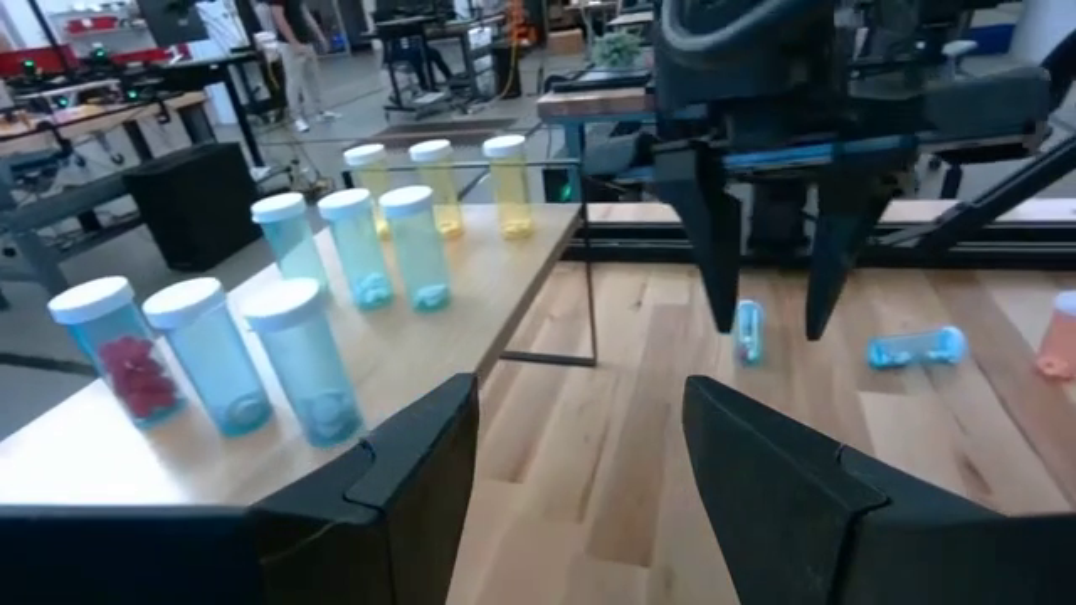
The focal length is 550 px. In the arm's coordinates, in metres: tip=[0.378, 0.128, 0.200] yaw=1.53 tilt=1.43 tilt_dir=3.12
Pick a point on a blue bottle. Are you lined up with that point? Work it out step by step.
Blue bottle: at (928, 347)
Where the gripper would land, going straight down: below the image
Gap right in the image ≈ 0.264 m
Gap up in the image ≈ 0.265 m
Image right, in the arm's axes = (cos(yaw), sin(yaw)) = (cos(1.53), sin(1.53)) = (0.041, 0.999)
Image up, in the arm's axes = (-sin(yaw), cos(yaw)) = (-0.999, 0.041)
Move = gap right · image right + gap up · image up = 0.264 · (0.041, 0.999) + 0.265 · (-0.999, 0.041) = (-0.254, 0.275) m
New position = tip + move = (0.378, 0.128) + (-0.254, 0.275) = (0.124, 0.403) m
Length of the move = √((-0.254)² + 0.275²) = 0.374 m
Lined up (within 0.02 m)? 0.374 ≥ 0.02, so no
